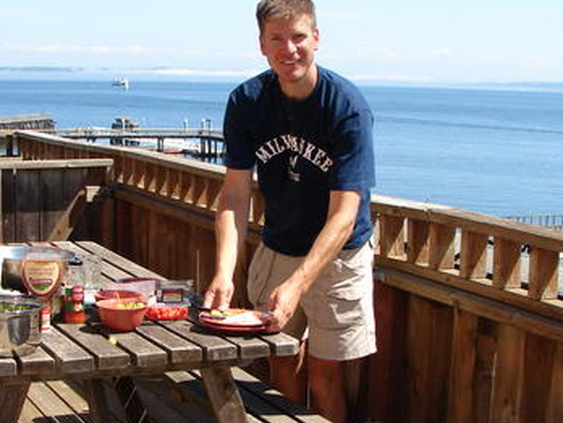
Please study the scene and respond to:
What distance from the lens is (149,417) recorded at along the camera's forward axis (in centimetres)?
485

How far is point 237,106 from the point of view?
3732mm

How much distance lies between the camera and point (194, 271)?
5843 mm

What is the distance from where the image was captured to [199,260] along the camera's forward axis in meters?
5.75

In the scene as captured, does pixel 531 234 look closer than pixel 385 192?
Yes

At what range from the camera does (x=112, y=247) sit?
22.9 ft

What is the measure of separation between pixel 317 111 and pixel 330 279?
22.1 inches

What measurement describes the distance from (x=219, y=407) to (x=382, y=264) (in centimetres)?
113

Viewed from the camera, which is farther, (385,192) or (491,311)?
(385,192)

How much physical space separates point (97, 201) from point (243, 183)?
333cm

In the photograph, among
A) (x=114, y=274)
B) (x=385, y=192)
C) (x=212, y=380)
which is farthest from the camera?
(x=385, y=192)

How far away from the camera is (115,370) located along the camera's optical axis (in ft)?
9.49

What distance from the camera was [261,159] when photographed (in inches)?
147

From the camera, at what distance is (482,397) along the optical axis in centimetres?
368

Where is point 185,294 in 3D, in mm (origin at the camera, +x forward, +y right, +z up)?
(3510, -306, -262)

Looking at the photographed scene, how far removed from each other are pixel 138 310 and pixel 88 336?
16cm

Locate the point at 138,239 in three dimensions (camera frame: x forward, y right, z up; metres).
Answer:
(6.65, -0.86, -0.17)

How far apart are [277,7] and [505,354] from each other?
4.32 feet

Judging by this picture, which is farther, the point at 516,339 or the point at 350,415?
the point at 350,415

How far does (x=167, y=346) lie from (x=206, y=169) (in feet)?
8.69

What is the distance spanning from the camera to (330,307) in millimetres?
3711

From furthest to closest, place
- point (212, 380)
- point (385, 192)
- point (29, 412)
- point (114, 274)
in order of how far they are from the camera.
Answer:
point (385, 192)
point (29, 412)
point (114, 274)
point (212, 380)

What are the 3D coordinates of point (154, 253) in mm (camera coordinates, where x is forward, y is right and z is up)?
(6418, -738, -244)
